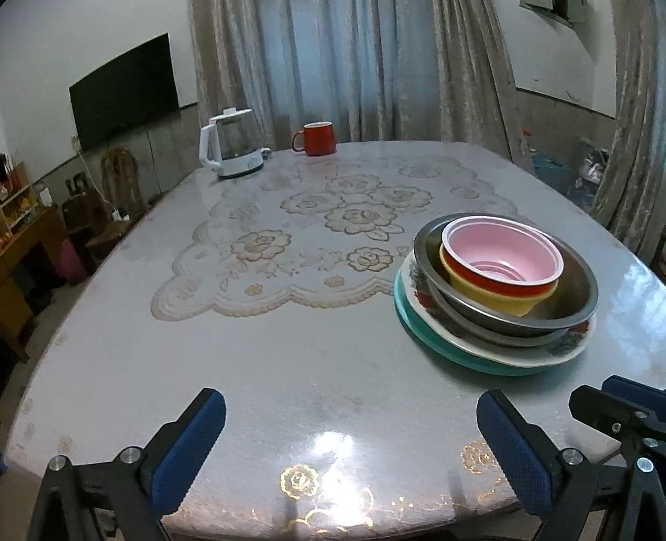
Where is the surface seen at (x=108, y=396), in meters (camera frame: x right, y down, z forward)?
(-0.236, 0.120, 0.228)

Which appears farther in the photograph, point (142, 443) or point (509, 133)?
point (509, 133)

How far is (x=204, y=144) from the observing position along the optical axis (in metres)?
0.658

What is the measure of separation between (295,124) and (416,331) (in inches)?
72.51

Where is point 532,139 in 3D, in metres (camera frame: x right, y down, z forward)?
(1.555, -1.105, 1.879)

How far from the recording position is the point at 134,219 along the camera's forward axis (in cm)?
186.7

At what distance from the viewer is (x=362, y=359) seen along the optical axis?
0.818 feet

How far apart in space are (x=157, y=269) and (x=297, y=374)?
31.2 cm

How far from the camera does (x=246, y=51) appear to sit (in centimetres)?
147.3

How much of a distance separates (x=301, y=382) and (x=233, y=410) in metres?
0.062

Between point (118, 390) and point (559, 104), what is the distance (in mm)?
2927

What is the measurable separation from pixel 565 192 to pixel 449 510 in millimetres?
2580

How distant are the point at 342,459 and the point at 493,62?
2070mm

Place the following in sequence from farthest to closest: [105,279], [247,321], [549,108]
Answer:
[549,108] → [105,279] → [247,321]

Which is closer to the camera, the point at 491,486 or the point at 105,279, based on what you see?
the point at 491,486

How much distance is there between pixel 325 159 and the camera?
770 mm

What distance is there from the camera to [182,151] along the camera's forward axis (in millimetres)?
1890

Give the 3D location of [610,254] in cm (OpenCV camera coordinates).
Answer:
(44.8, -4.3, 33.8)

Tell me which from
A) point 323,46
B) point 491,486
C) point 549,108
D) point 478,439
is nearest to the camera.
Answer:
point 491,486

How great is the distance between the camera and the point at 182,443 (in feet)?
0.231

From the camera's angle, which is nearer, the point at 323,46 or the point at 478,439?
the point at 478,439

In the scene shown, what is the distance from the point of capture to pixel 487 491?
14.1 centimetres

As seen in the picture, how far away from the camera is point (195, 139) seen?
1.841 metres
